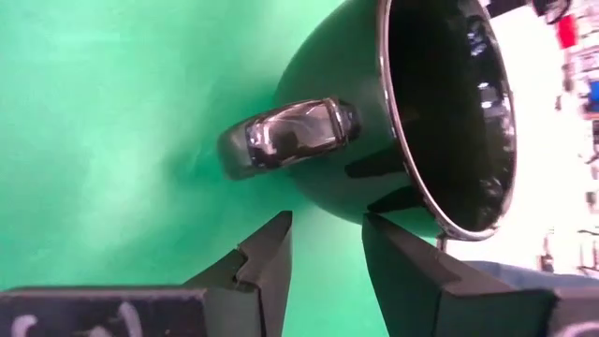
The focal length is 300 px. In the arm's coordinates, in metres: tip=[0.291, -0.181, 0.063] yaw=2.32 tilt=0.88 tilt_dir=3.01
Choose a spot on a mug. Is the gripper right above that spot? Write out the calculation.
Mug: at (387, 132)
Spot straight below the gripper: (235, 224)
Gap right in the image ≈ -0.005 m, ignoring height (the point only appears right of the landing spot because of the viewpoint)
Gap up in the image ≈ 0.027 m
Image right, in the arm's axes = (cos(yaw), sin(yaw)) = (cos(2.32), sin(2.32)) = (-0.681, 0.732)
Image up, in the arm's axes = (-sin(yaw), cos(yaw)) = (-0.732, -0.681)
Move = gap right * image right + gap up * image up = -0.005 * (-0.681, 0.732) + 0.027 * (-0.732, -0.681) = (-0.016, -0.022) m
Goal = tip + move = (0.291, -0.181) + (-0.016, -0.022) = (0.275, -0.203) m
Distance to move = sqrt((-0.016)^2 + (-0.022)^2) = 0.027 m
Lined up (within 0.02 m)? 0.027 >= 0.02, so no
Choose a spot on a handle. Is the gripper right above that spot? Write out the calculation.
Handle: at (298, 131)
Spot straight below the gripper: (235, 224)
Gap right in the image ≈ -0.023 m, ignoring height (the point only appears right of the landing spot because of the viewpoint)
Gap up in the image ≈ 0.028 m
Image right, in the arm's axes = (cos(yaw), sin(yaw)) = (cos(2.32), sin(2.32)) = (-0.681, 0.732)
Image up, in the arm's axes = (-sin(yaw), cos(yaw)) = (-0.732, -0.681)
Move = gap right * image right + gap up * image up = -0.023 * (-0.681, 0.732) + 0.028 * (-0.732, -0.681) = (-0.005, -0.036) m
Goal = tip + move = (0.291, -0.181) + (-0.005, -0.036) = (0.286, -0.217) m
Distance to move = sqrt((-0.005)^2 + (-0.036)^2) = 0.036 m
Lined up (within 0.02 m)? 0.036 >= 0.02, so no
